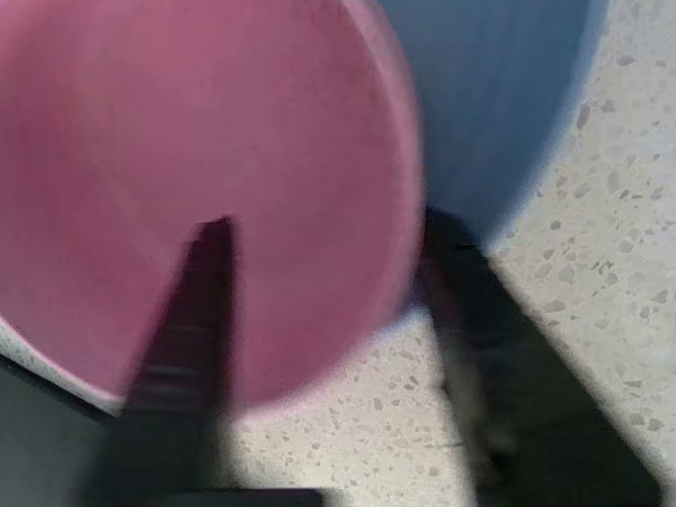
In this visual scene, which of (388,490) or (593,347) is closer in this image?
(593,347)

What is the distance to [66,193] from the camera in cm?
16.5

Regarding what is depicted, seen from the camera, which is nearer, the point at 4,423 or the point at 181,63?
the point at 181,63

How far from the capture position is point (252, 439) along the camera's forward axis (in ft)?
0.639

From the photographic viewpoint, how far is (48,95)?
0.155 meters

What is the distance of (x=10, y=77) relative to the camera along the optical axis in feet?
0.487

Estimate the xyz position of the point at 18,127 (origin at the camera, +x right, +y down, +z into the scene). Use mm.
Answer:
(-97, -38, 154)

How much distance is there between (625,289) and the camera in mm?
137

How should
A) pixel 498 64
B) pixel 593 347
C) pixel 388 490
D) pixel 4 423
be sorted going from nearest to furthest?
pixel 498 64, pixel 593 347, pixel 388 490, pixel 4 423

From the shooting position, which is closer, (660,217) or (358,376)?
(660,217)

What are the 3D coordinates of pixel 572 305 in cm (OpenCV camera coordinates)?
(5.7, 1.3, 14.2)

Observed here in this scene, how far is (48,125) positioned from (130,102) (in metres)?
0.028

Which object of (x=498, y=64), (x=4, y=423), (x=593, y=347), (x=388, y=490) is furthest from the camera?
(x=4, y=423)

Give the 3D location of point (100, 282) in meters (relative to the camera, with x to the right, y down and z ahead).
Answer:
(-0.078, 0.010, 0.170)

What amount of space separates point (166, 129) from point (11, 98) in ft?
0.154

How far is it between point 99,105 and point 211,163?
4.0 centimetres

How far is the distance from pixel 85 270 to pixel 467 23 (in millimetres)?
132

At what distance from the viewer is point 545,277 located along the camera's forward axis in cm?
14.1

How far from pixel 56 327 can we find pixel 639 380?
16.4 cm

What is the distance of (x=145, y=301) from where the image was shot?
170 millimetres

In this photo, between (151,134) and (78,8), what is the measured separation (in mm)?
40

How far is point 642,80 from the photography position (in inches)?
4.85

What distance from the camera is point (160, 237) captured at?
0.171 metres
